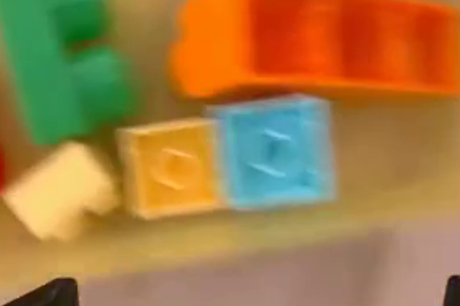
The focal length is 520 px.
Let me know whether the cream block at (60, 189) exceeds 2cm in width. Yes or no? Yes.
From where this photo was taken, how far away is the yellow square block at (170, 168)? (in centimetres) 18cm.
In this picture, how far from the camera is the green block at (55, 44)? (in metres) 0.18m.
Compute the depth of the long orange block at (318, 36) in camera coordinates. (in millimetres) 167mm.
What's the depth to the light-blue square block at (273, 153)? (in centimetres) 17cm.
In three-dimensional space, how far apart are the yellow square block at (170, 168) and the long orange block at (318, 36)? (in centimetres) 7cm.
